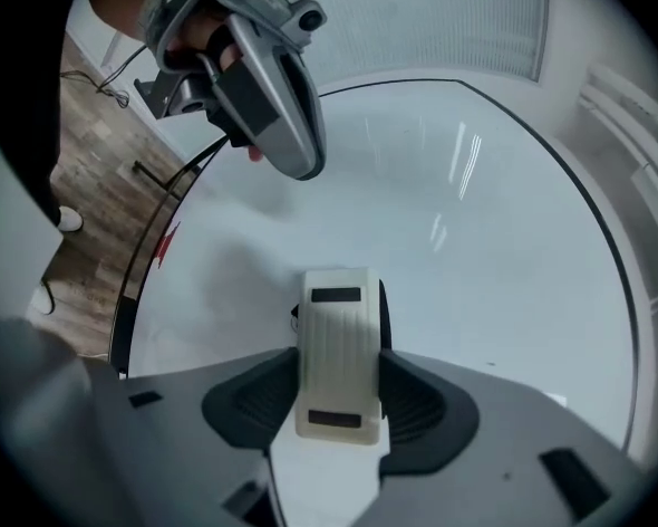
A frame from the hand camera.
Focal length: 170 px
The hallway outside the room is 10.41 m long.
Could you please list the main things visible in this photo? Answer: Grippers, pale ridged object, white board, hand, wooden floor
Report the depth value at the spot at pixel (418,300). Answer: 111 millimeters
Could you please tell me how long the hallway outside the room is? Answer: 10.41 m
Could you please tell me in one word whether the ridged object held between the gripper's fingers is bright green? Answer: No
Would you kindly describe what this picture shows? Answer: A gripper holds a pale ridged object with dark strips over a glossy white board, while a hand holds another gripper device nearby.
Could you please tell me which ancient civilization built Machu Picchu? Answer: The Inca civilization
